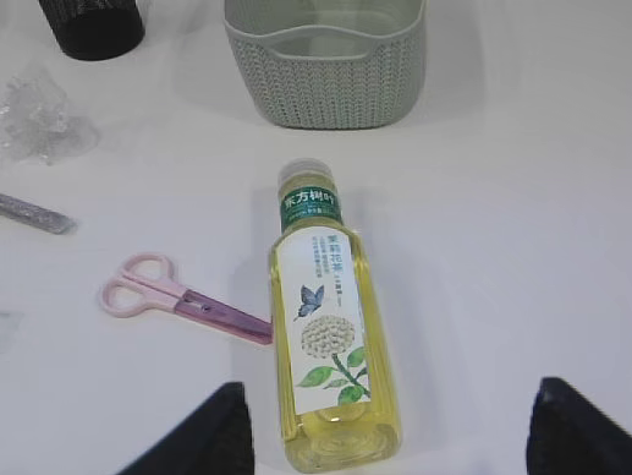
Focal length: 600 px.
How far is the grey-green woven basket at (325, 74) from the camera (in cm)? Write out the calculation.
Actual size ≈ 14.5 cm
Edges: (237, 64), (424, 64)
Size in the image = 424 − 237 = 187 px
Distance from the camera = focal length × actual size / size in the image = 600 × 14.5 / 187 = 46.5 cm
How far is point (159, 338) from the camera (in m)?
0.383
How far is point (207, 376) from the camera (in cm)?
36.7
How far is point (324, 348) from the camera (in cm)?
30.8
